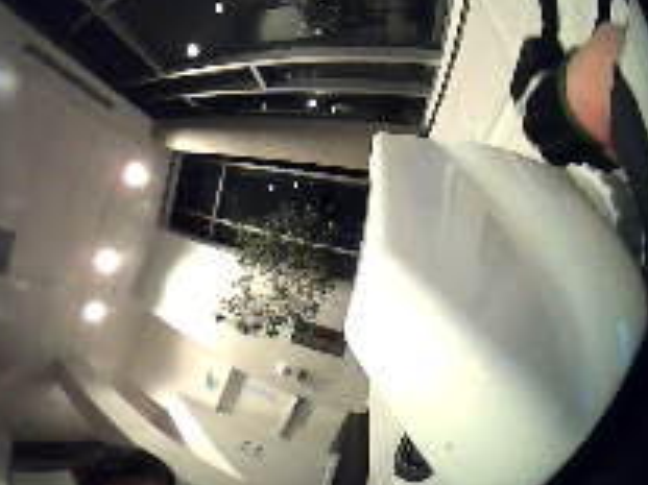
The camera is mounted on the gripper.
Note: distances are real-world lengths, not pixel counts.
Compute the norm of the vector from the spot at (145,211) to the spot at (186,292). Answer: approx. 1.49 m
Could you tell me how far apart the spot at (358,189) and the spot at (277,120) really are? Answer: approx. 1.66 m
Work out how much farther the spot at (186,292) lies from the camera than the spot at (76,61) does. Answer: approx. 2.06 m
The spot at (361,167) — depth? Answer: approx. 2.71 m
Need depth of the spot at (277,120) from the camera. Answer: approx. 2.55 m
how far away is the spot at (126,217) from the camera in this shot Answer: approx. 2.88 m
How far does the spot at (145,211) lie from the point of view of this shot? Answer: approx. 3.21 m
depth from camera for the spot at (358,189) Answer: approx. 3.67 m
